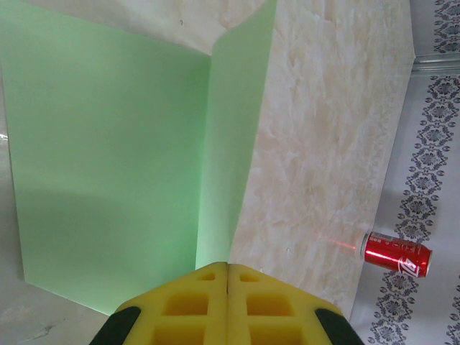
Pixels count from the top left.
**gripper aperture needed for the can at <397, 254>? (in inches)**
2.5 inches

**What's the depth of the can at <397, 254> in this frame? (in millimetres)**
540 millimetres

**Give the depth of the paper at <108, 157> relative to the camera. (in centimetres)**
12.3 centimetres

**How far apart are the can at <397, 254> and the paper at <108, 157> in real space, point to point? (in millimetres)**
589 millimetres

